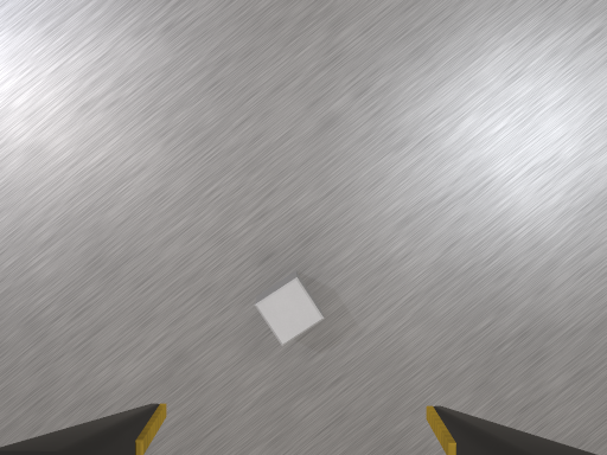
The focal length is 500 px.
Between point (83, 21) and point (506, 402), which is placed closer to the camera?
point (83, 21)

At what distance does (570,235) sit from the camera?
0.34 metres

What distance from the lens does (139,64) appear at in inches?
12.76

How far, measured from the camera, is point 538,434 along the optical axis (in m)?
0.35

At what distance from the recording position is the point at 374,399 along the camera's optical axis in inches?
13.46

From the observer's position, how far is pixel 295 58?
12.90 inches

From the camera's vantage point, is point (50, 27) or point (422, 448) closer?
point (50, 27)

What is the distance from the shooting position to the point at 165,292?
0.33 meters

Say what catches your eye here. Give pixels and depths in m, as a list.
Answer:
- block [288, 308]: 0.305 m

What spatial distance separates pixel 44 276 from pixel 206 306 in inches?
4.21

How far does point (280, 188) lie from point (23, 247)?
0.561ft

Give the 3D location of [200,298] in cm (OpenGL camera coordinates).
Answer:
(-6.8, -4.7, -33.4)

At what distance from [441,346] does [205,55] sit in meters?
0.25

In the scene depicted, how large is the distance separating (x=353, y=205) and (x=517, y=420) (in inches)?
7.32

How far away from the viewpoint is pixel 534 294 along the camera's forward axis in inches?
13.47

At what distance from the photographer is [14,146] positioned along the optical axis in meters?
0.32

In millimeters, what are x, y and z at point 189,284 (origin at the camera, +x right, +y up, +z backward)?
(-75, -38, -333)
